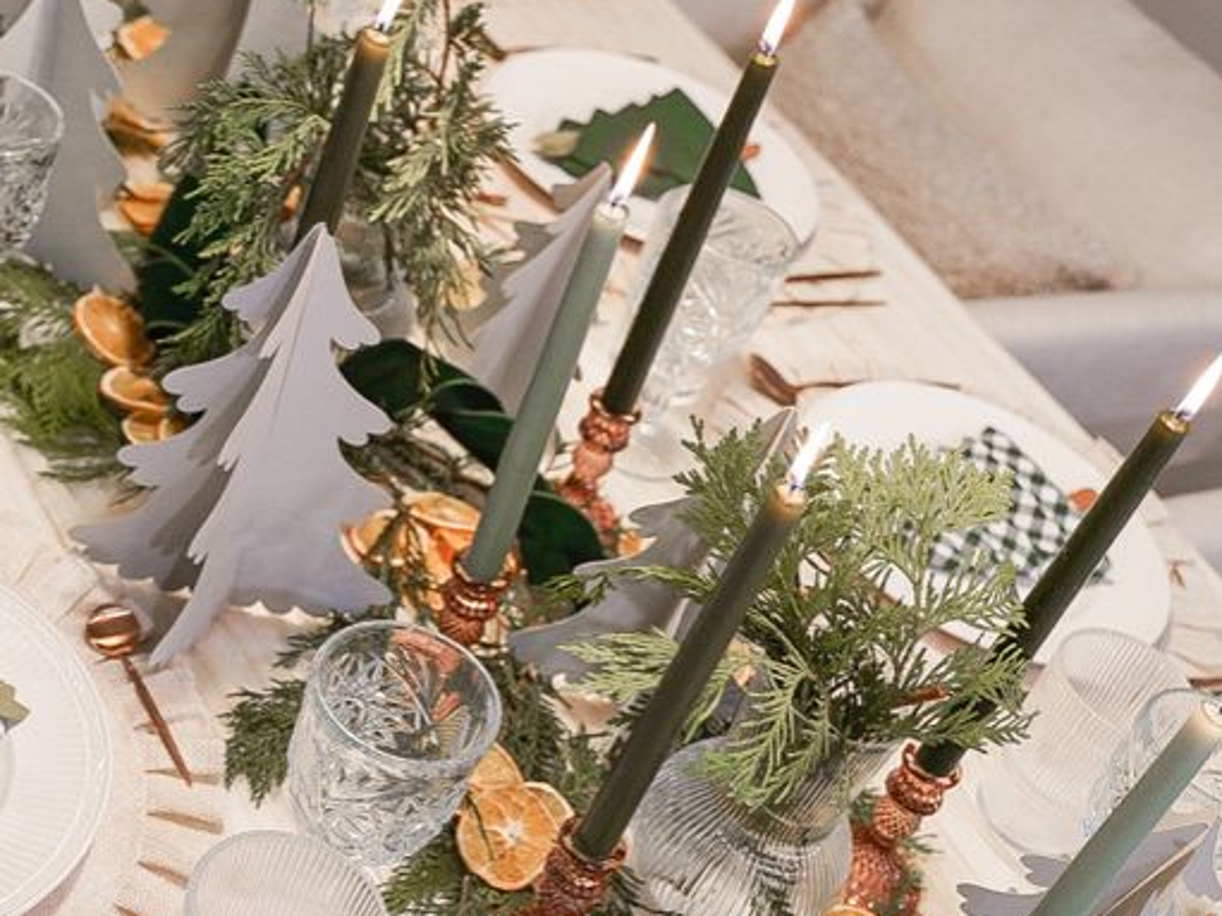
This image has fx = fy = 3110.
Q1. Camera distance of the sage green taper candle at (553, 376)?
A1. 1.35 m.

